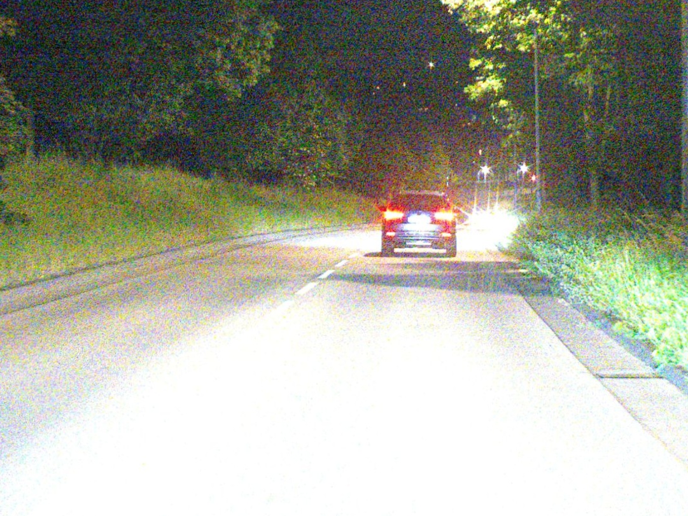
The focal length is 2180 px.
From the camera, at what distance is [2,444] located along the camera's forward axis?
12926 millimetres

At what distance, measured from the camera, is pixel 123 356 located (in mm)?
19591

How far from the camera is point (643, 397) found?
16299 mm

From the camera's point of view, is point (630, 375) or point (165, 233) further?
point (165, 233)

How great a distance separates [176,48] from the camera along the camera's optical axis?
53181 millimetres

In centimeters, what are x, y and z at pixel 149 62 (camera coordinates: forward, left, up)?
(5316, 472, 472)

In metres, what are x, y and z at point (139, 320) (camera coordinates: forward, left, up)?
(24.70, 2.30, -0.71)

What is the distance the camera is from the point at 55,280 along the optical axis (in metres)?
31.8

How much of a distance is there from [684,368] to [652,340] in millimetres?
2702

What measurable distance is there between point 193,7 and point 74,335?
3282 centimetres

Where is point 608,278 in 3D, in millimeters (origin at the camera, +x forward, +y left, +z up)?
(26900, -3280, -248)

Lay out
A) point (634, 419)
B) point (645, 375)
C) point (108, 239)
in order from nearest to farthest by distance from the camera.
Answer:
point (634, 419), point (645, 375), point (108, 239)

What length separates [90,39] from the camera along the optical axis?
52671 millimetres

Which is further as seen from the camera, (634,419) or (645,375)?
(645,375)

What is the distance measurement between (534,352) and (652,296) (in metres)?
1.32

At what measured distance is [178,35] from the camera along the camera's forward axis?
53384 millimetres

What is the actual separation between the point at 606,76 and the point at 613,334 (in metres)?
38.3

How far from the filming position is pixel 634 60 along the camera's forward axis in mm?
52519

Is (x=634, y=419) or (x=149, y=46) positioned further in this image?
(x=149, y=46)

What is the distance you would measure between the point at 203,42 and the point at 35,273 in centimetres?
2352

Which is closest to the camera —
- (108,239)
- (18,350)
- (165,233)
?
(18,350)

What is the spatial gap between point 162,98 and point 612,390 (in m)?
42.2

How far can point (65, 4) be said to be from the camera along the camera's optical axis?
175 ft
